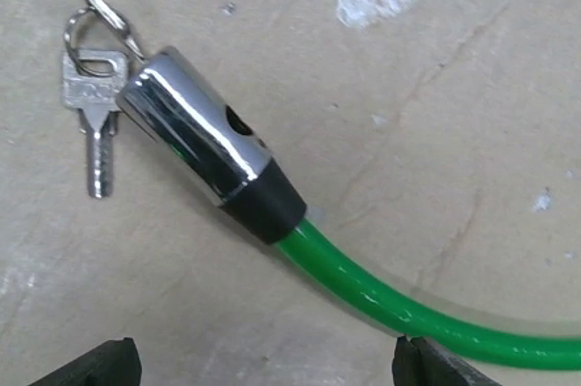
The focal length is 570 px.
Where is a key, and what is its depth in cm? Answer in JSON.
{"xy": [92, 85], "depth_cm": 15.8}
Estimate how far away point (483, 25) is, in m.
0.174
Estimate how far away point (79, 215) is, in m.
0.166
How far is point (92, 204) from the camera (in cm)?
16.6
